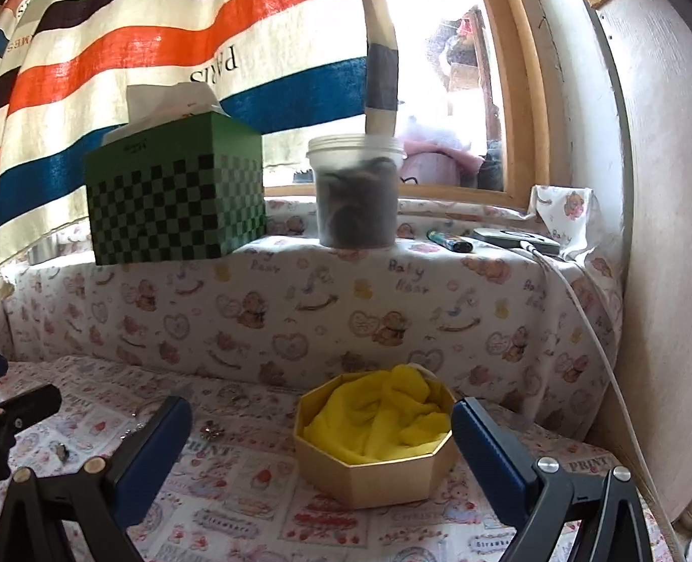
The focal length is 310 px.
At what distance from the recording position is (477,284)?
0.255 meters

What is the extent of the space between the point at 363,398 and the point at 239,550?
16.3cm

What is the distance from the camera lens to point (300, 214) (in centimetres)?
37.0

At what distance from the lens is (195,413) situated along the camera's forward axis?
25.1cm

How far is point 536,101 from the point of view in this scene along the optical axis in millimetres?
330

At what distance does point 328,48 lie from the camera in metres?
0.241

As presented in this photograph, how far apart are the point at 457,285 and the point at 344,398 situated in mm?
137

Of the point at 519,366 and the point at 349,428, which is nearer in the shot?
the point at 349,428

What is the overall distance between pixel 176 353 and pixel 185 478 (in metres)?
0.171

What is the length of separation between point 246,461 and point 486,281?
25.0cm

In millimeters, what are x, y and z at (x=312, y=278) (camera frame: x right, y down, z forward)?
(-30, -2, 274)

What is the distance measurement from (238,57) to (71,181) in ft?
0.846

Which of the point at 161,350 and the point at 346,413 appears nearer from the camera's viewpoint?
the point at 346,413

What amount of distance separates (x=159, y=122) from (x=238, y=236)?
0.482ft

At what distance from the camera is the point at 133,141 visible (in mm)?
221

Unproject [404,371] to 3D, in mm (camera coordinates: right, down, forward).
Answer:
(49, 73, 243)

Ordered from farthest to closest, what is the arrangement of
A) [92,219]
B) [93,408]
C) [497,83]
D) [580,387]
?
[497,83]
[580,387]
[92,219]
[93,408]

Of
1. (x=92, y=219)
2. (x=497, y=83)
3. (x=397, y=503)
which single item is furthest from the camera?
(x=497, y=83)

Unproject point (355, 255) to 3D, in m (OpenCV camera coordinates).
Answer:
(0.009, -0.022, 0.265)

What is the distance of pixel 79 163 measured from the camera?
0.825 ft

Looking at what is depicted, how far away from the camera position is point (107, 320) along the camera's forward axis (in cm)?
30.6

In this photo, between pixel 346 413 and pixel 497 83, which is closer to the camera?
pixel 346 413

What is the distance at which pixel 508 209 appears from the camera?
0.362 m
